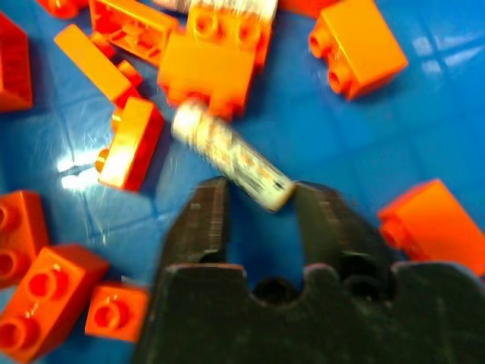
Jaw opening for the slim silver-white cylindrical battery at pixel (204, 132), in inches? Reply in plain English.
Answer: 0.5 in wide.
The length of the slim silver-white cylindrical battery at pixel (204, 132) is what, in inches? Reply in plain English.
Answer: Somewhere around 1.9 in.
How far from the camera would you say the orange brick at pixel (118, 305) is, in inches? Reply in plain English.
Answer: I'd say 3.5 in.
